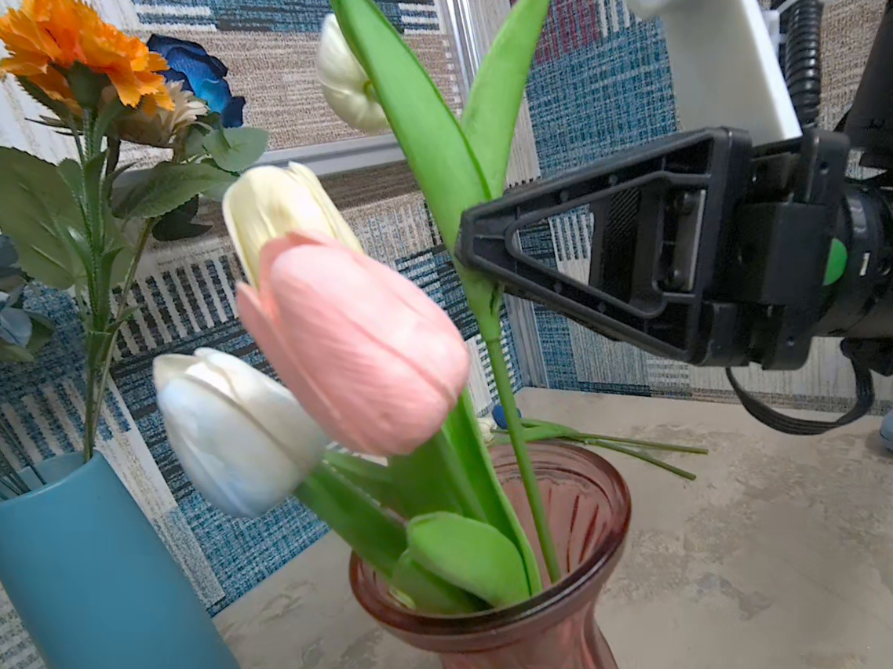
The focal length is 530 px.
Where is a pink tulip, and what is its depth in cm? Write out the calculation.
Pixel: (366, 350)
Opposite edges: (294, 394), (408, 280)
Size in pixels = √((408 − 294)² + (394 − 280)²) = 161 px
True size ≈ 3.0 cm
Distance = focal length × true size / size in pixels = 530 × 3.0 / 161 = 9.9 cm
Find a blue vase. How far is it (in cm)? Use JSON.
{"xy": [115, 618], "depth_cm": 35.0}
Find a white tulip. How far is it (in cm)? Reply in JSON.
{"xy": [246, 441], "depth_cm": 12.9}
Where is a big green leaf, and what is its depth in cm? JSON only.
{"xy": [492, 108], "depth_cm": 16.9}
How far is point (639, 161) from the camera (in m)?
0.16
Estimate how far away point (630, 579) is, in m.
0.45
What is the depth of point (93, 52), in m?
0.27
